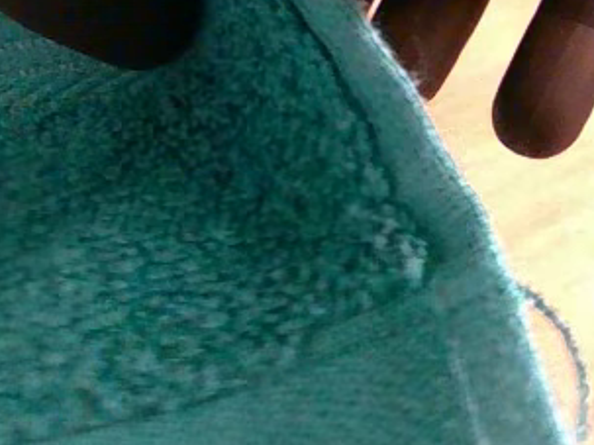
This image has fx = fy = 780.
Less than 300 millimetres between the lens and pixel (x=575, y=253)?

No.

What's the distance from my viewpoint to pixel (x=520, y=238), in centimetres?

58.5 centimetres.

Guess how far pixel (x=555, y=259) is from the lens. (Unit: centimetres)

58.8 centimetres.

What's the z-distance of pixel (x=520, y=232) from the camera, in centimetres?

58.5 centimetres.

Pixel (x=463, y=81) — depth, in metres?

0.567 metres.

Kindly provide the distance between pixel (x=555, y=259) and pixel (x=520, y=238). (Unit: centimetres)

3.2 centimetres.

